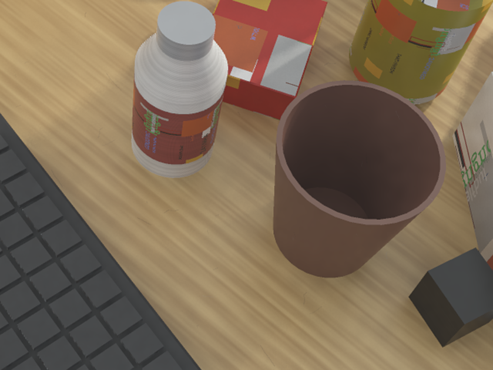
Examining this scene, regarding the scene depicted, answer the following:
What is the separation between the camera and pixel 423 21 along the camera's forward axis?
1.608ft

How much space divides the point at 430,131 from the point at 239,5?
177 millimetres

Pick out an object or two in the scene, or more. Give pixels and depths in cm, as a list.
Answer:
- cup (350, 174): 49.9 cm
- block (456, 297): 45.0 cm

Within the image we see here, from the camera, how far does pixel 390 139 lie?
46.7 cm

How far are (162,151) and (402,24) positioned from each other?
164 mm

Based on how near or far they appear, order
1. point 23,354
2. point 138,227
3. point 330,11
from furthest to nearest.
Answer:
point 330,11, point 138,227, point 23,354

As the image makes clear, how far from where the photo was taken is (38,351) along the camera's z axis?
42.3 centimetres

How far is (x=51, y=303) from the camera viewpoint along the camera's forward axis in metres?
0.43

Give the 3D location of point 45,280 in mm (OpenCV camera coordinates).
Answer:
(-107, 51, 441)

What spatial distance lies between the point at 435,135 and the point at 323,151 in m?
0.07

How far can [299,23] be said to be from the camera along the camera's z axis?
1.804 feet

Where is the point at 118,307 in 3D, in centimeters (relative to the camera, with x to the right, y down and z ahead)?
(-6.8, 6.5, 43.8)

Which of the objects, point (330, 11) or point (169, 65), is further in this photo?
point (330, 11)

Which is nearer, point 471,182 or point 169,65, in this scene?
point 169,65

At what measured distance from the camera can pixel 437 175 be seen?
42.7 centimetres

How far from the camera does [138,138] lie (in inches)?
19.26

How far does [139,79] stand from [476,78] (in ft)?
0.86

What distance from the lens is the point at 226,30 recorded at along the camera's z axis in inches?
21.16
